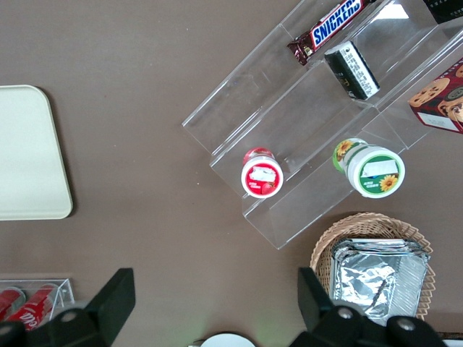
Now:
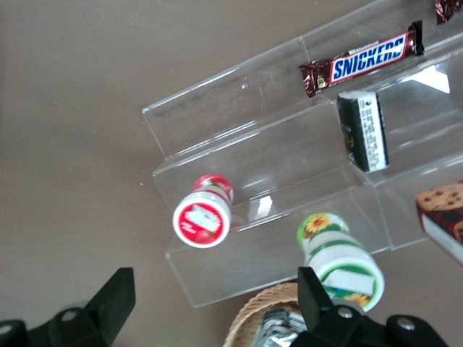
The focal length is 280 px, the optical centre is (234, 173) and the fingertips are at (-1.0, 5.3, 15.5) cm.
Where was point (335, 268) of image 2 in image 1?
[365, 163]
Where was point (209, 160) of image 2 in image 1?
[248, 139]
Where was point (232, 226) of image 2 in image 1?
[284, 175]
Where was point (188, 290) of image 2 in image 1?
[268, 238]
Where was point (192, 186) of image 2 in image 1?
[243, 162]
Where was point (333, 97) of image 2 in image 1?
[321, 57]
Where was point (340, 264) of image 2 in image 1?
[367, 159]
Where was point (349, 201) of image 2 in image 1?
[360, 124]
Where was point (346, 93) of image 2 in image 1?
[329, 50]
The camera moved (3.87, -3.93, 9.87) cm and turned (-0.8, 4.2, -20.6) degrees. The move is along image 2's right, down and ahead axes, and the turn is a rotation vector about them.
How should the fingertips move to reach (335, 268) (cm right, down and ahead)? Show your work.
In image 1: (365, 163)
Lens distortion: small
Corrected for the turn = (365, 163) rotated by (0.8, -4.2, 20.6) degrees = (337, 201)
Disparity in y = 201 − 268 = -67 px
Pixels from centre = 201 − 173 = 28 px
Depth = (focal length × move down − pixels from centre × move ahead) / disparity = (280 × (-3.93) − 28 × 9.87) / (-67) = (-1100.4 − 276.36) / (-67) = -1376.76 / (-67) = 20.5 cm
Right of the camera = (x − centre x) × depth / focal length = (335 − 234) × 20.5 / 280 = 7.4 cm
Down from the camera = (y − centre y) × depth / focal length = (268 − 173) × 20.5 / 280 = 7.0 cm
Offset = (right, down, depth) − fingertips = (7.4, 7.0, 20.5) − (-1.0, 5.3, 15.5) = (8.4, 1.7, 5.0) cm
Is that point where the fingertips would close? no
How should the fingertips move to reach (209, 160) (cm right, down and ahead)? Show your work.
In image 1: (248, 139)
Lens distortion: small
Corrected for the turn = (248, 139) rotated by (0.8, -4.2, 20.6) degrees = (240, 139)
Disparity in x = 240 − 209 = 31 px
Pixels from centre = 240 − 234 = 6 px
Depth = (focal length × move right − pixels from centre × move ahead) / disparity = (280 × 3.87 − 6 × 9.87) / 31 = (1083.6 − 59.22) / 31 = 1024.38 / 31 = 33.0 cm
Right of the camera = (x − centre x) × depth / focal length = (209 − 234) × 33.0 / 280 = -2.9 cm
Down from the camera = (y − centre y) × depth / focal length = (160 − 173) × 33.0 / 280 = -1.5 cm
Offset = (right, down, depth) − fingertips = (-2.9, -1.5, 33.0) − (-1.0, 5.3, 15.5) = (-1.9, -6.8, 17.5) cm
Is that point where the fingertips would close? no
